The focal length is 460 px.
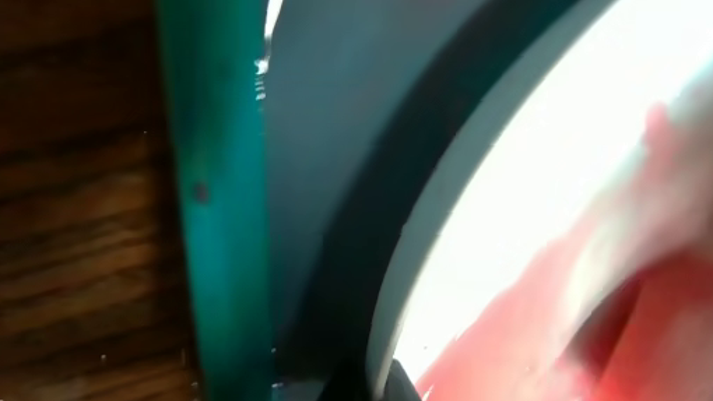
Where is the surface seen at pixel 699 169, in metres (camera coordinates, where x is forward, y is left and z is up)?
(0.120, -0.093, 0.008)

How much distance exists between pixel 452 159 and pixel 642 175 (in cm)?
5.9

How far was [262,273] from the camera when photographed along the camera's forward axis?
84 millimetres

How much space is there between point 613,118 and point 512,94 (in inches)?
1.26

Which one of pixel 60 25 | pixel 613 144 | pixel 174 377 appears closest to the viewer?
pixel 60 25

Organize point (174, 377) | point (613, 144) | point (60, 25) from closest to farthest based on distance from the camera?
point (60, 25) → point (174, 377) → point (613, 144)

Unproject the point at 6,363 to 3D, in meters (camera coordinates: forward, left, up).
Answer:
(0.073, 0.057, -0.026)

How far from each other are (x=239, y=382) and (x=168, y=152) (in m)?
0.047

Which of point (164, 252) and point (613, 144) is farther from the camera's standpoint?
point (613, 144)

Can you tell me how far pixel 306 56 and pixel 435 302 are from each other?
0.061 meters

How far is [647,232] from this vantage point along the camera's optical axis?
12.2 centimetres

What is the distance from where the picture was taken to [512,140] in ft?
0.317

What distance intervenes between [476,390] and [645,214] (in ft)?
0.215

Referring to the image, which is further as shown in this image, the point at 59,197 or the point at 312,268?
the point at 312,268

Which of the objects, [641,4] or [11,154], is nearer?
[11,154]

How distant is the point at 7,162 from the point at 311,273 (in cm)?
5.0

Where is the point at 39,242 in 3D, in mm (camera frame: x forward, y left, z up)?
(69, 47, -6)

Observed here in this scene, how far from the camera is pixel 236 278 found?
0.269ft

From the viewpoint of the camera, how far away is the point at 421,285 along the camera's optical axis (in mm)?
100

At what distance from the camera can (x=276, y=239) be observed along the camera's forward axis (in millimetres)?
84

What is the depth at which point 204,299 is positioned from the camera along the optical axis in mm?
80

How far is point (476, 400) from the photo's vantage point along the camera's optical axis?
12.1 cm

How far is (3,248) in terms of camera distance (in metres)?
0.067
